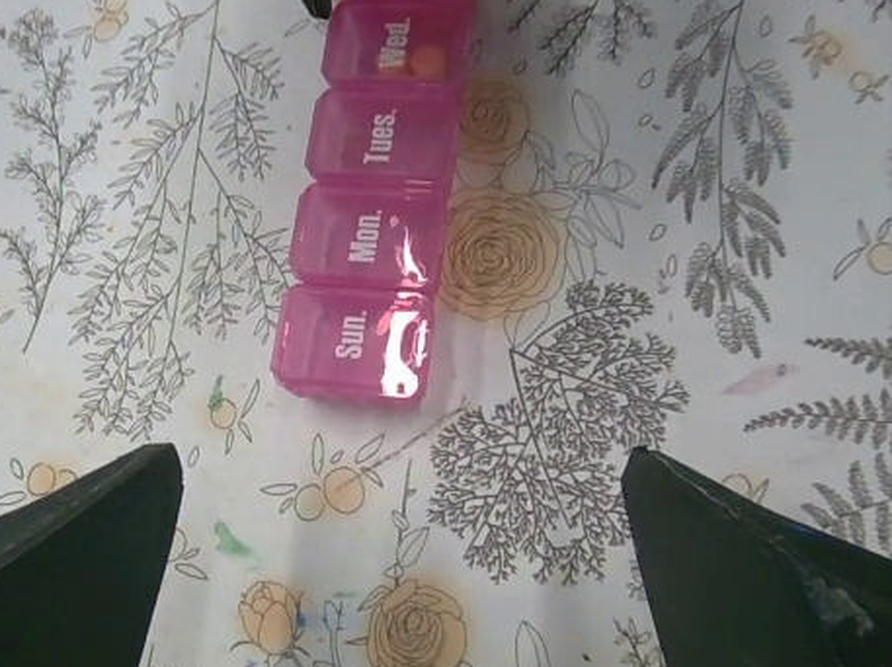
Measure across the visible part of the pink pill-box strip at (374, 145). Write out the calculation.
Real size ≈ 3.9 cm
Edge pixels: (311, 137), (456, 156)
Apparent size = √((456 − 311)² + (156 − 137)²) = 146 px
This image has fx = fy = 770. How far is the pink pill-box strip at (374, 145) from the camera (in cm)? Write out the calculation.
Distance from the camera = focal length × real size / apparent size = 770 × 3.9 / 146 = 20.6 cm
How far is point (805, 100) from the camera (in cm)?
21.2
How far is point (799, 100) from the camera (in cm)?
21.2
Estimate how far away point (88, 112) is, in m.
0.248
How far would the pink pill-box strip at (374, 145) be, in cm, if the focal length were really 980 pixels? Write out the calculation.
Distance from the camera = focal length × real size / apparent size = 980 × 3.9 / 146 = 26.2 cm
